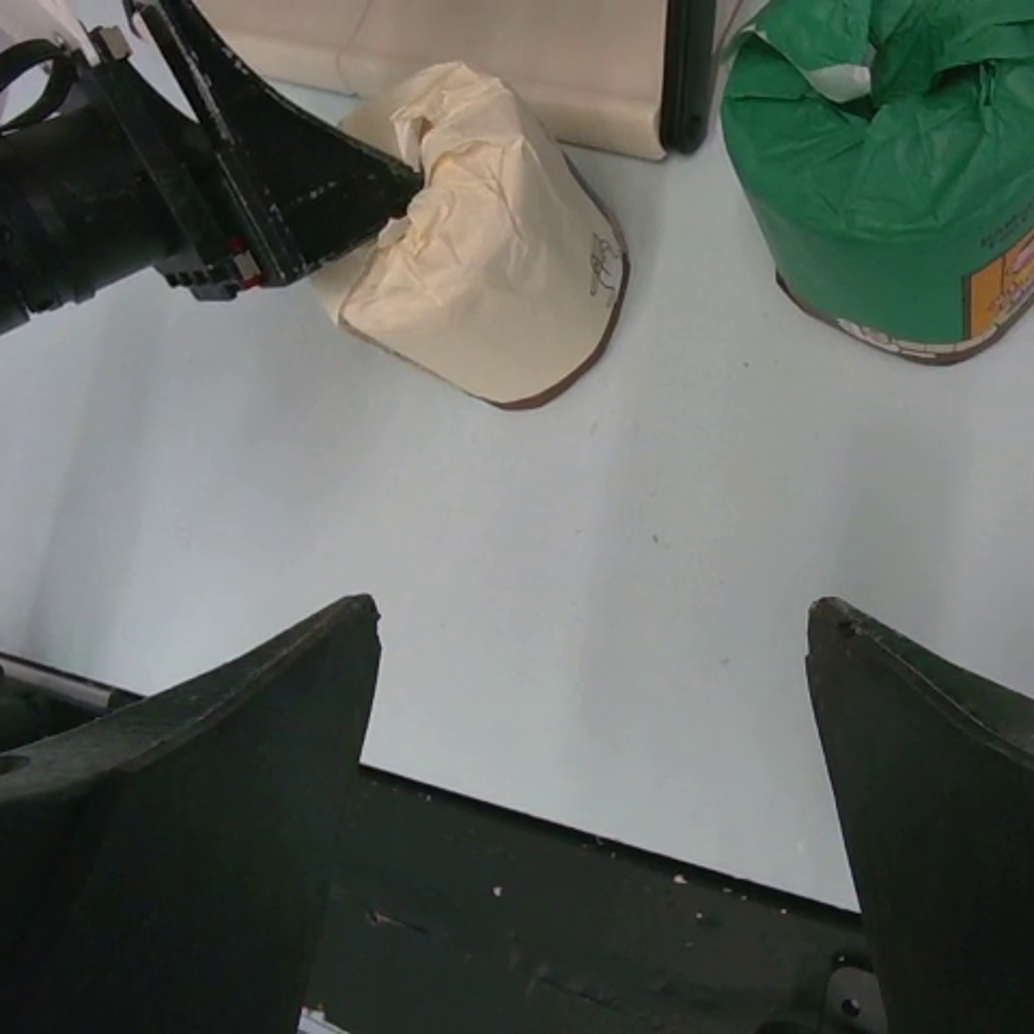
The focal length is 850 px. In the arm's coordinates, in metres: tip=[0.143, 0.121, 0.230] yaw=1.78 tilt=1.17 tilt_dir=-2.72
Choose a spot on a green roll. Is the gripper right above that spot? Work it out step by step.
Green roll: at (903, 134)
Spot straight below the gripper: (838, 672)
Offset right in the image ≈ 0.054 m
Offset up in the image ≈ 0.147 m
Image right, in the arm's axes = (cos(yaw), sin(yaw)) = (cos(1.78), sin(1.78)) = (-0.208, 0.978)
Image up, in the arm's axes = (-sin(yaw), cos(yaw)) = (-0.978, -0.208)
Move = offset right × image right + offset up × image up = 0.054 × (-0.208, 0.978) + 0.147 × (-0.978, -0.208) = (-0.155, 0.022) m
Target = tip + move = (0.143, 0.121) + (-0.155, 0.022) = (-0.012, 0.143) m
Distance to move = √((-0.155)² + 0.022²) = 0.157 m
Lined up (within 0.02 m)? 0.157 ≥ 0.02, so no
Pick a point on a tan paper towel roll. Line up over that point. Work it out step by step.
Tan paper towel roll: at (492, 285)
Spot straight below the gripper: (838, 672)
Offset right in the image ≈ -0.102 m
Offset up in the image ≈ 0.146 m
Image right, in the arm's axes = (cos(yaw), sin(yaw)) = (cos(1.78), sin(1.78)) = (-0.208, 0.978)
Image up, in the arm's axes = (-sin(yaw), cos(yaw)) = (-0.978, -0.208)
Move = offset right × image right + offset up × image up = -0.102 × (-0.208, 0.978) + 0.146 × (-0.978, -0.208) = (-0.122, -0.130) m
Target = tip + move = (0.143, 0.121) + (-0.122, -0.130) = (0.021, -0.009) m
Distance to move = √((-0.122)² + (-0.130)²) = 0.178 m
Lined up before the move (within 0.02 m)? 0.178 ≥ 0.02, so no
